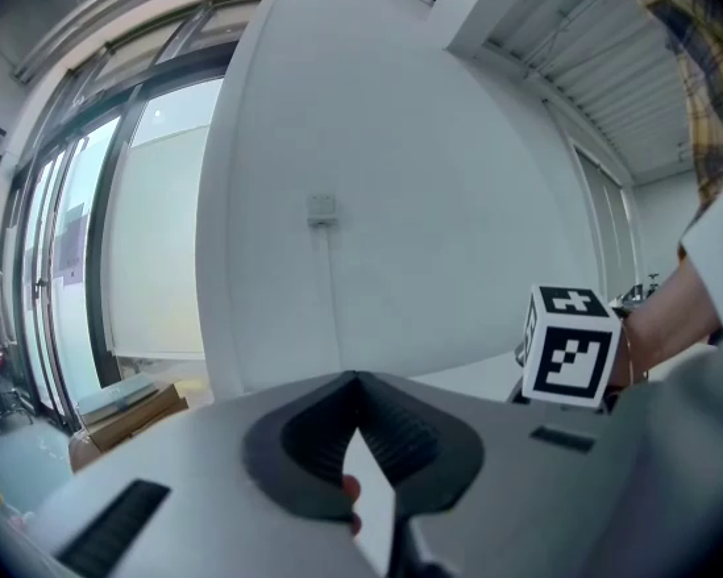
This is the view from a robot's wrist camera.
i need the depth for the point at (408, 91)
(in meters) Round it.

0.63 m

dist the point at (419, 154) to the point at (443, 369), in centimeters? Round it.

77 cm

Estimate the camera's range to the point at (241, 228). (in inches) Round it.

20 in

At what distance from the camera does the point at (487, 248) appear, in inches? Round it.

27 in

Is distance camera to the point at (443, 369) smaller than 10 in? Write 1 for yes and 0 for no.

0

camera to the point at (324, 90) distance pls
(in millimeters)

548 mm

